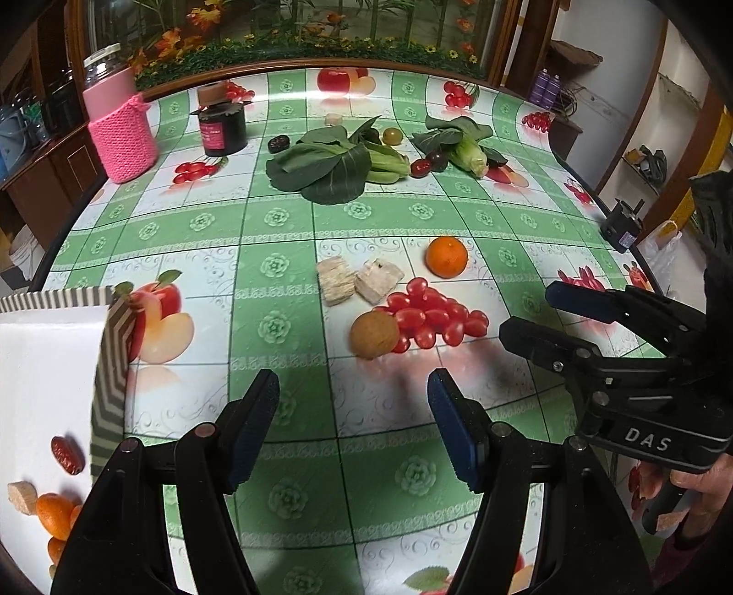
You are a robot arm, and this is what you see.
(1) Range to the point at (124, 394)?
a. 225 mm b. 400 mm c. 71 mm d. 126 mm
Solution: d
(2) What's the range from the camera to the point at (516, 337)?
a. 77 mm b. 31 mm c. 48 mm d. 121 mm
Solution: d
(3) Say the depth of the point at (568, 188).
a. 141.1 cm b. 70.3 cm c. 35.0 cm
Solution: c
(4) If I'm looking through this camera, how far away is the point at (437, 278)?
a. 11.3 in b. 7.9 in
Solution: b
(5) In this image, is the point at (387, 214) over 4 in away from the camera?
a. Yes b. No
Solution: a
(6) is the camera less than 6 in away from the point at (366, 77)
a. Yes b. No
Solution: b
